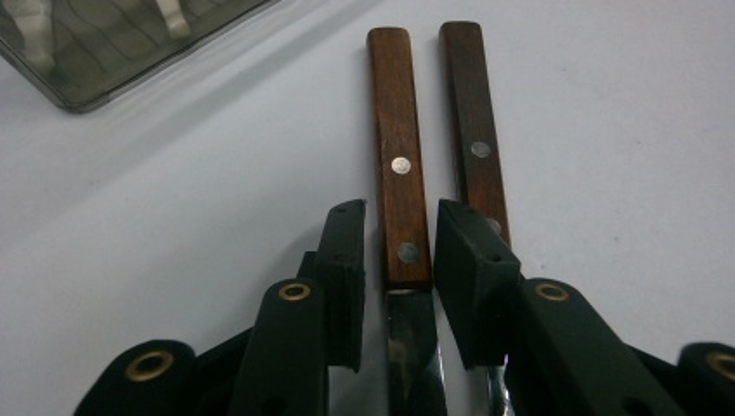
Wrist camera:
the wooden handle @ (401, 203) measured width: 1.1cm
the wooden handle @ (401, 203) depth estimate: 9.4cm
